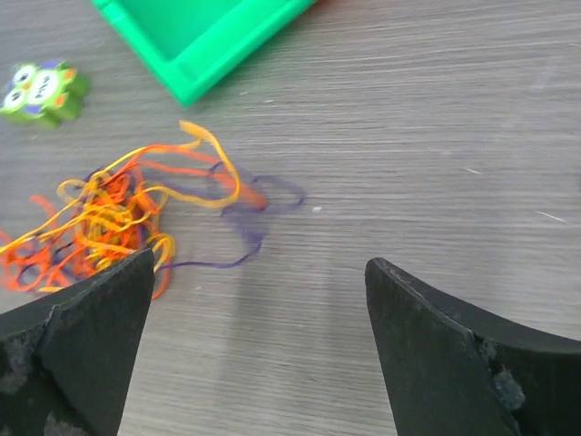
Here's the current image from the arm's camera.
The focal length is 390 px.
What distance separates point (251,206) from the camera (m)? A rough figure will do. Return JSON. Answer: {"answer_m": 0.26}
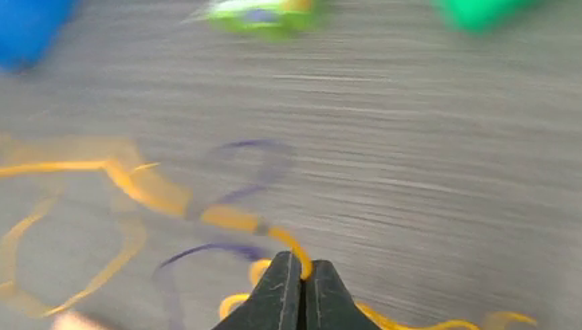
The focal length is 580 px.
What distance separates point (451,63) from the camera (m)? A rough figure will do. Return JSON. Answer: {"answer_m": 0.28}
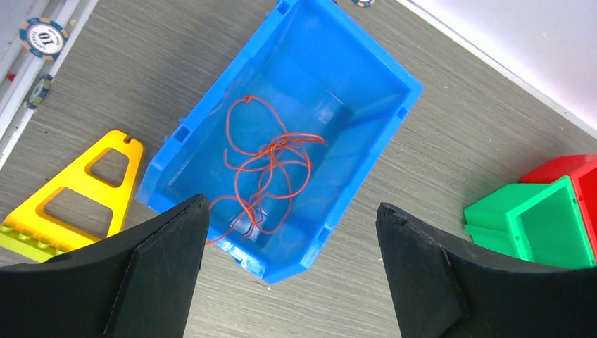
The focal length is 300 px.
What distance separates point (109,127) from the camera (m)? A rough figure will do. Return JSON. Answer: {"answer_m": 0.31}
